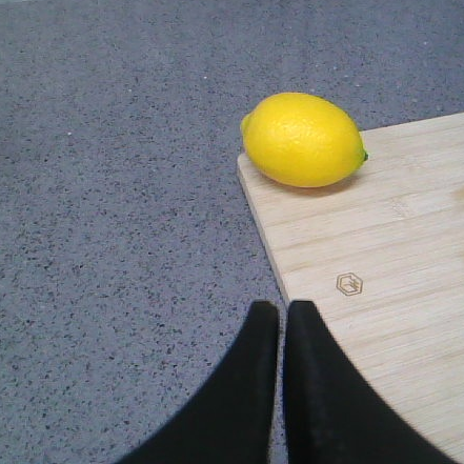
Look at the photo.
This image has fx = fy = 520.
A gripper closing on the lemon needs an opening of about 7.6cm.
